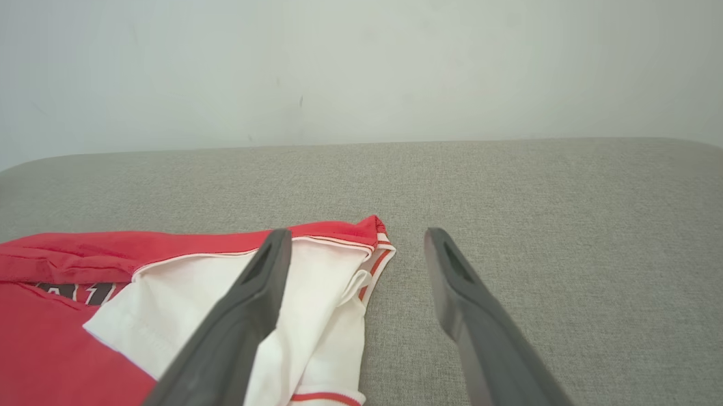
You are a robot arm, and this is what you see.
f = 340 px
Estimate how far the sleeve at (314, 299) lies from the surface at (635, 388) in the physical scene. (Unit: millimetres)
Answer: 173mm
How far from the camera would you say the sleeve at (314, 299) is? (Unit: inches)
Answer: 7.5in
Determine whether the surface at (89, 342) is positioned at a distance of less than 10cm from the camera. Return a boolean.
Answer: false
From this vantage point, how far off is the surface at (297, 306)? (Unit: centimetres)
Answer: 18.6cm
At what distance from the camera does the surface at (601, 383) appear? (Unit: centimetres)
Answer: 16.5cm
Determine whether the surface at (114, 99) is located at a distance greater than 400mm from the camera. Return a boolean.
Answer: true
